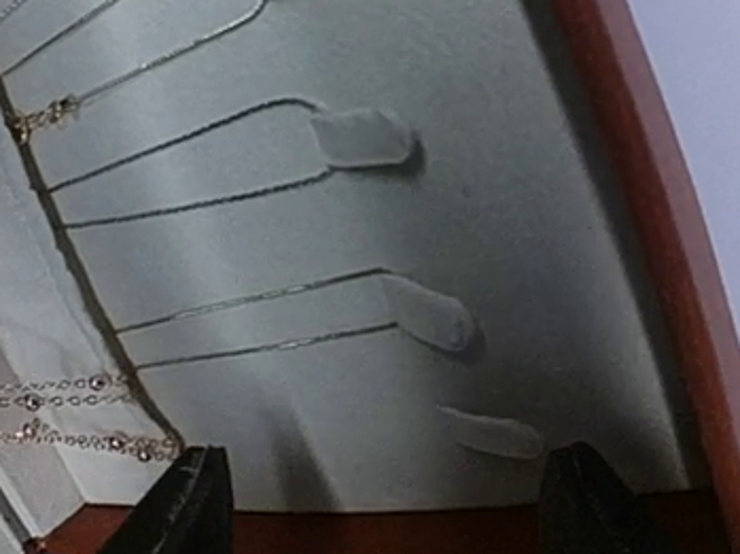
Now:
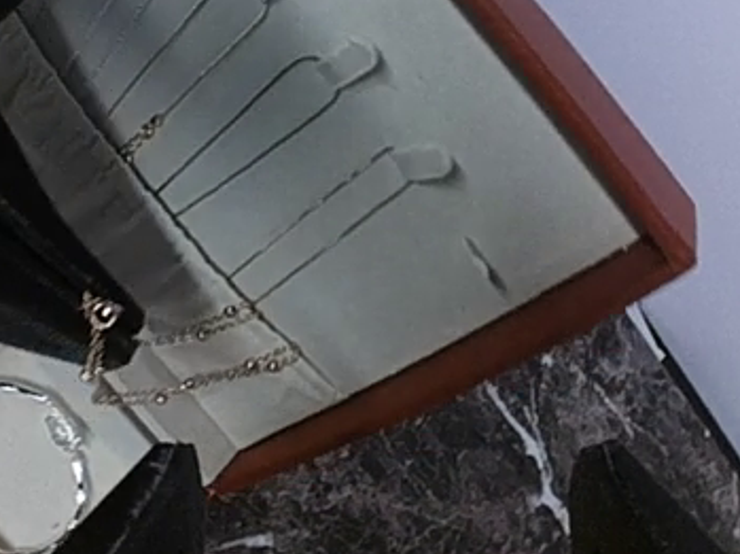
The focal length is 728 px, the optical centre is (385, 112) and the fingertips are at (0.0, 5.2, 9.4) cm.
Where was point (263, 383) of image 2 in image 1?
[128, 465]
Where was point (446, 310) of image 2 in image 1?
[392, 477]
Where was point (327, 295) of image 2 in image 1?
[240, 400]
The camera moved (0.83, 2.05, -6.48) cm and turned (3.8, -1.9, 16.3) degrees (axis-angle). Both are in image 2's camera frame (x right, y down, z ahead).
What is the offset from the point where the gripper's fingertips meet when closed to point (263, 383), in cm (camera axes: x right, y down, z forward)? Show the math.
In image 1: (128, 465)
Lens distortion: too large to triangulate
Depth by eye ≈ 20.5 cm
Right of the camera ≈ -3.6 cm
Down from the camera ≈ 8.1 cm
From the fingertips = (right, down, depth) - fingertips = (-3.6, 8.1, 20.5) - (0.0, 5.2, 9.4) = (-3.6, 2.9, 11.1) cm
If I closed now, would that point be between the fingertips? no
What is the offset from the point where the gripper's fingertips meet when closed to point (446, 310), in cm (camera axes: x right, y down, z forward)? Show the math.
In image 1: (392, 477)
Lens distortion: too large to triangulate
Depth by eye ≈ 17.2 cm
Right of the camera = (x - centre x) × depth / focal length = (446 - 385) × 17.2 / 728 = 1.4 cm
Down from the camera = (y - centre y) × depth / focal length = (310 - 112) × 17.2 / 728 = 4.7 cm
From the fingertips = (right, down, depth) - fingertips = (1.4, 4.7, 17.2) - (0.0, 5.2, 9.4) = (1.4, -0.5, 7.8) cm
If I closed now, would that point be between the fingertips? no
